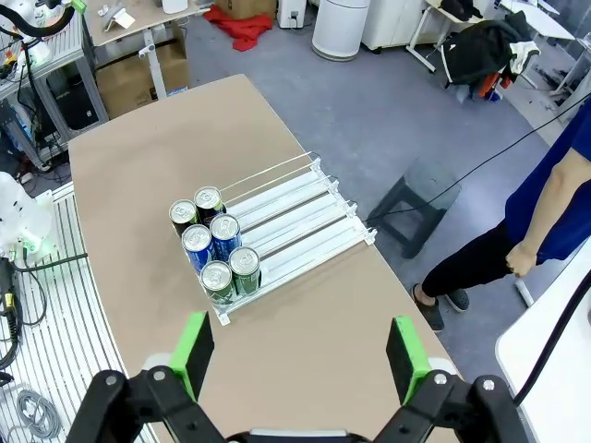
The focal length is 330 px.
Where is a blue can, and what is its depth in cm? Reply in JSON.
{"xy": [224, 226], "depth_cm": 56.9}
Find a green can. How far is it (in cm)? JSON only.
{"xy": [245, 262], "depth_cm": 54.4}
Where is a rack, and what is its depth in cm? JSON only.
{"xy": [298, 223], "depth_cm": 74.0}
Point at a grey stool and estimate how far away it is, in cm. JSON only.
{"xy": [426, 180], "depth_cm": 144.8}
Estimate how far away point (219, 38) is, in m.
2.511
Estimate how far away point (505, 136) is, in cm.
232.3
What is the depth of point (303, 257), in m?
0.703
